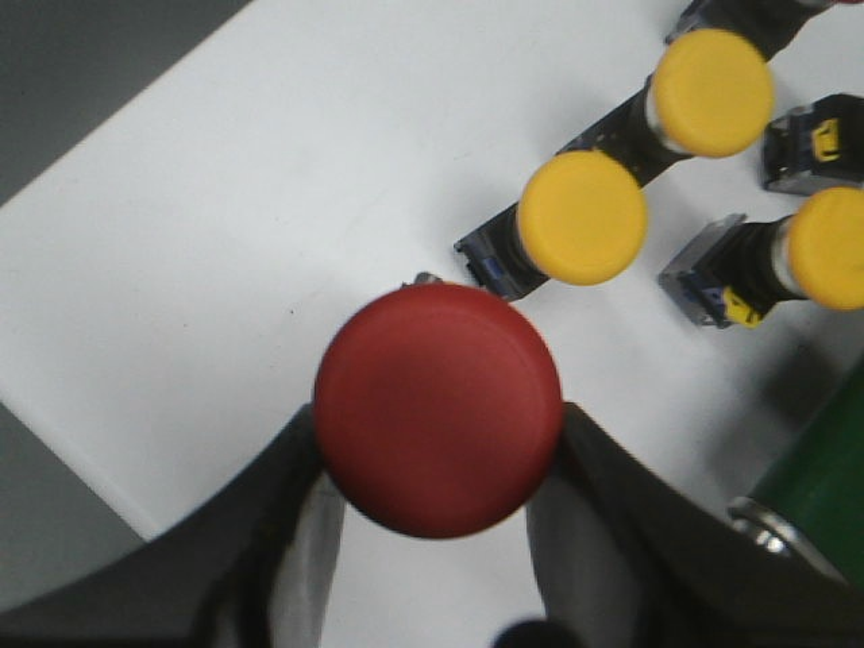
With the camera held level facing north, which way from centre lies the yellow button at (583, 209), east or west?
east
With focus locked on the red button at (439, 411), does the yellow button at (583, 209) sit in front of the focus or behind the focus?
behind the focus
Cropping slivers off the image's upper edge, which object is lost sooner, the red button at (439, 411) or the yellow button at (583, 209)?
the yellow button
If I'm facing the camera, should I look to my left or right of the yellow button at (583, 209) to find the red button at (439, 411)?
right
